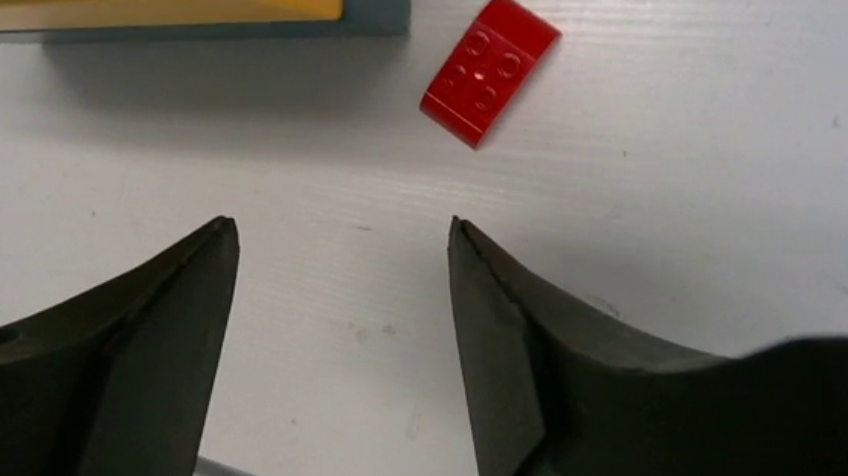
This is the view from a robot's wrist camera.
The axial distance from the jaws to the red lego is 10.8 cm.
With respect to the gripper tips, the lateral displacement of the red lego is 5.7 cm right.
